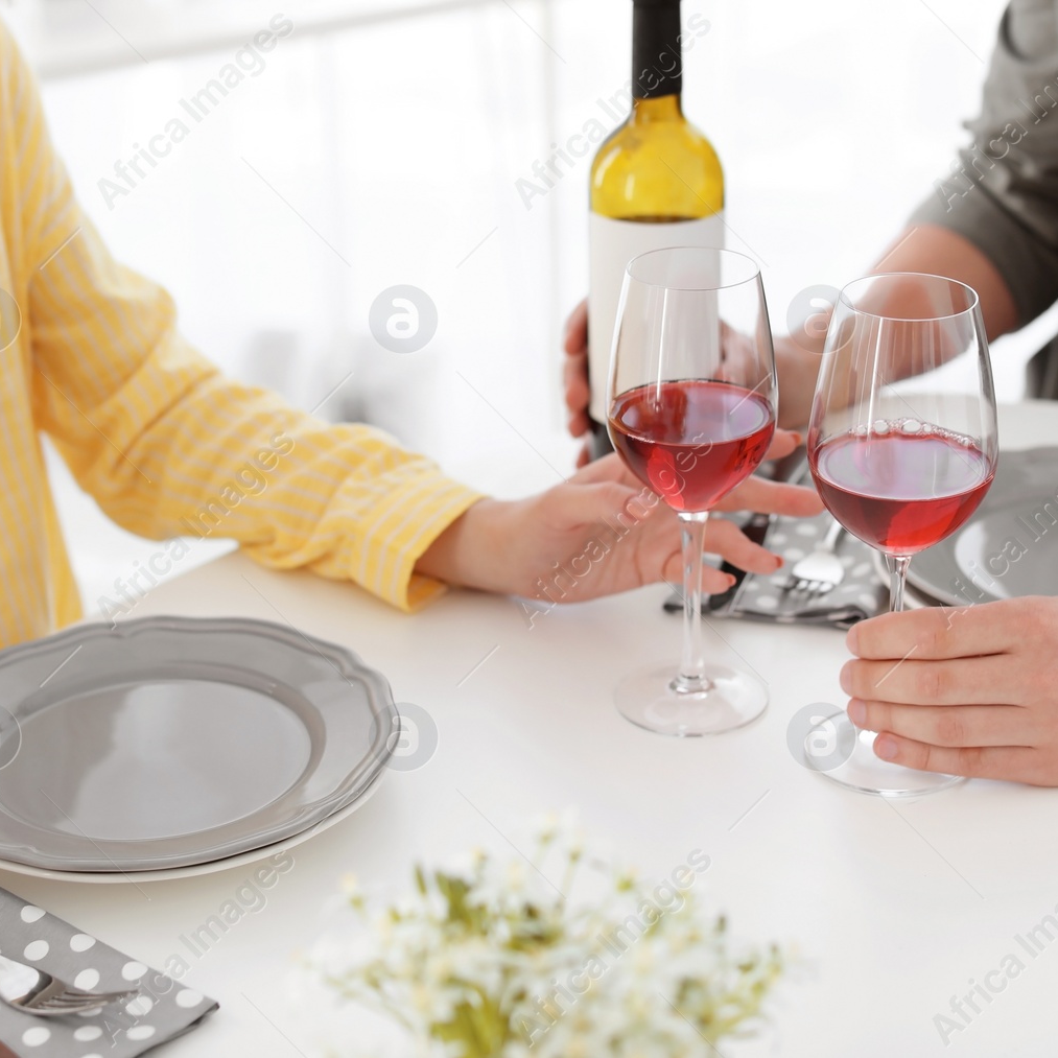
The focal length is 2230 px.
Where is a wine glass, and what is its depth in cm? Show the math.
Location: (897, 453)
Edge pixels: (872, 790), (913, 273)
Size in pixels = √((913 − 872)² + (790 − 273)²) = 519 px
Physical size ≈ 25.4 cm
Distance = focal length × physical size ÷ size in pixels = 2230 × 25.4 ÷ 519 = 109.1 cm
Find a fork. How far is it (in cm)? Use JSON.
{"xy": [5, 969], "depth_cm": 97.8}
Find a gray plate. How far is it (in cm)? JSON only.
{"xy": [145, 743], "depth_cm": 114.2}
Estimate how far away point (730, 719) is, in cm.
117.6
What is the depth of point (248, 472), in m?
1.392
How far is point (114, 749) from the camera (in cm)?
113.4
